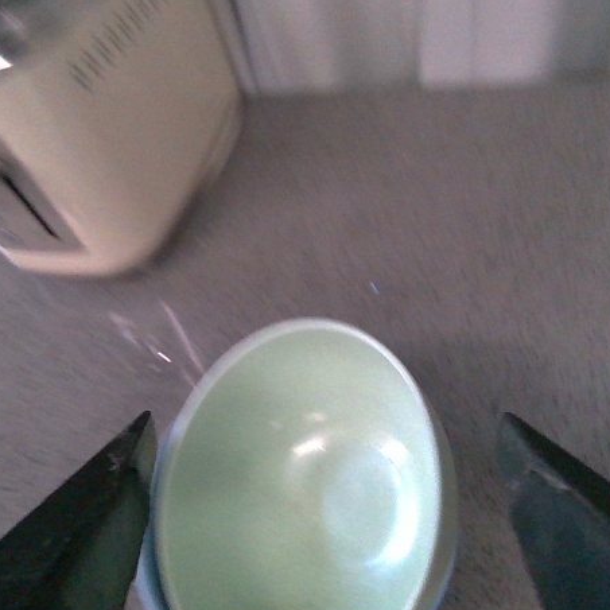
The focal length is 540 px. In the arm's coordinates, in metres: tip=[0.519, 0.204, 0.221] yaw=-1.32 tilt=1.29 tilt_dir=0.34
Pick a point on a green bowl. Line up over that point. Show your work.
Green bowl: at (306, 494)
Spot straight below the gripper: below the image
Gap right in the image ~ -0.036 m
Gap up in the image ~ 0.054 m
Image right, in the arm's axes = (cos(yaw), sin(yaw)) = (cos(-1.32), sin(-1.32)) = (0.248, -0.969)
Image up, in the arm's axes = (-sin(yaw), cos(yaw)) = (0.969, 0.248)
Move = gap right * image right + gap up * image up = -0.036 * (0.248, -0.969) + 0.054 * (0.969, 0.248) = (0.043, 0.048) m
Goal = tip + move = (0.519, 0.204) + (0.043, 0.048) = (0.562, 0.252) m
Length of the move = sqrt(0.043**2 + 0.048**2) = 0.064 m
Already lined up (within 0.02 m)? 0.064 >= 0.02, so no
